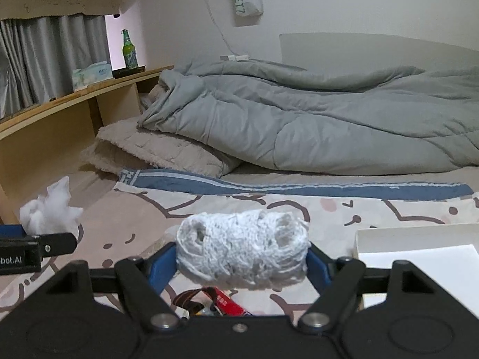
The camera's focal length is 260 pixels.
The white open box at (427, 247) lies at roughly 0.371 m from the camera.
The longest side of the knitted white roll at (241, 248) is approximately 0.063 m.
For the knitted white roll at (241, 248), the width is 0.038 m.
The distance from the camera to the mat at (375, 212) is 0.478 m.
